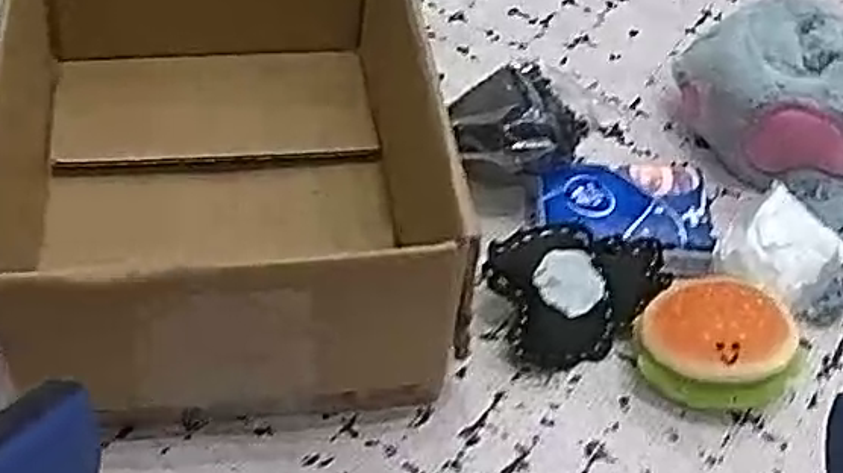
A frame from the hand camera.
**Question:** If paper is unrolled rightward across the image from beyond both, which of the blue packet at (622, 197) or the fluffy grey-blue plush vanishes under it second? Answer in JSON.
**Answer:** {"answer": "the fluffy grey-blue plush"}

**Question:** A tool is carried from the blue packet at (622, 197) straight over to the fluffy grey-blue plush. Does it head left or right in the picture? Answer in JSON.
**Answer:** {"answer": "right"}

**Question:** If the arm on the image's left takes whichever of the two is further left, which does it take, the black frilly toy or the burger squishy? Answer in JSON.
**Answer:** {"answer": "the black frilly toy"}

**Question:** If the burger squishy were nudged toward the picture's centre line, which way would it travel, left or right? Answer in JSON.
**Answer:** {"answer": "left"}

